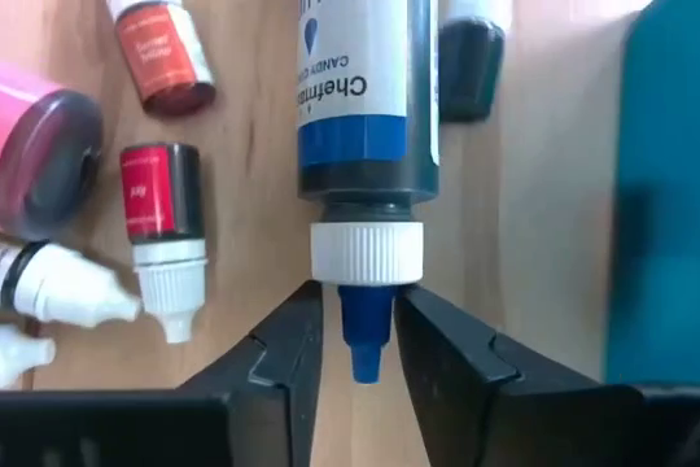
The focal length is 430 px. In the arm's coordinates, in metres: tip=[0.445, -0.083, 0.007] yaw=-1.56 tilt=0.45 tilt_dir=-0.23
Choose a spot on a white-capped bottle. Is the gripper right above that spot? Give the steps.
White-capped bottle: at (36, 279)
Where the gripper would land: (370, 304)
Error right in the image ~ -0.077 m
Error up in the image ~ 0.007 m
Image right, in the arm's axes = (cos(yaw), sin(yaw)) = (cos(-1.56), sin(-1.56)) = (0.011, -1.000)
Image up, in the arm's axes = (-sin(yaw), cos(yaw)) = (1.000, 0.011)
Move = error right * image right + error up * image up = -0.077 * (0.011, -1.000) + 0.007 * (1.000, 0.011) = (0.006, 0.077) m
Target = tip + move = (0.445, -0.083) + (0.006, 0.077) = (0.451, -0.006) m
Distance to move = sqrt(0.006**2 + 0.077**2) = 0.077 m
Lined up (within 0.02 m)? 0.077 >= 0.02, so no
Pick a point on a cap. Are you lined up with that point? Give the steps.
Cap: at (71, 292)
Where the gripper would land: (370, 304)
Error right in the image ~ -0.071 m
Error up in the image ~ 0.004 m
Image right, in the arm's axes = (cos(yaw), sin(yaw)) = (cos(-1.56), sin(-1.56)) = (0.011, -1.000)
Image up, in the arm's axes = (-sin(yaw), cos(yaw)) = (1.000, 0.011)
Move = error right * image right + error up * image up = -0.071 * (0.011, -1.000) + 0.004 * (1.000, 0.011) = (0.003, 0.071) m
Target = tip + move = (0.445, -0.083) + (0.003, 0.071) = (0.448, -0.012) m
Distance to move = sqrt(0.003**2 + 0.071**2) = 0.071 m
Lined up (within 0.02 m)? 0.071 >= 0.02, so no
